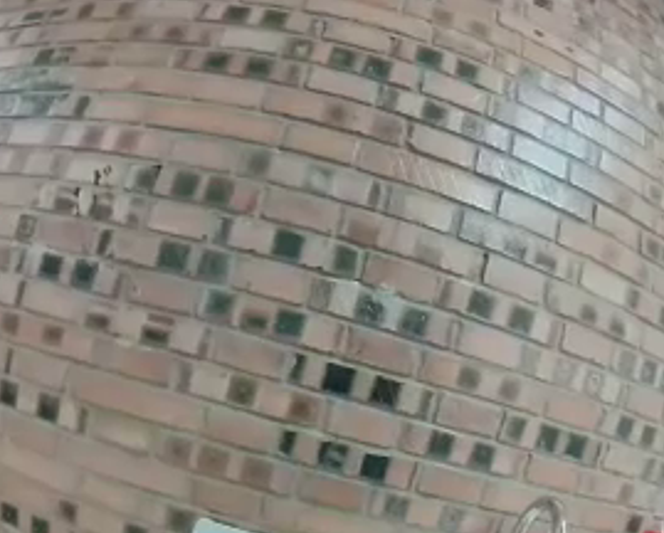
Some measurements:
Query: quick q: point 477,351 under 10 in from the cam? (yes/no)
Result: no
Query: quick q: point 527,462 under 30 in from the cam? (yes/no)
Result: yes
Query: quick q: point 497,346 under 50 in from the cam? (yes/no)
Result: yes
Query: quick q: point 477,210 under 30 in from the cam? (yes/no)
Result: yes
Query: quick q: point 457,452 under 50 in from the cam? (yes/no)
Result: yes
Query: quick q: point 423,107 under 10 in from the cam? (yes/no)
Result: no
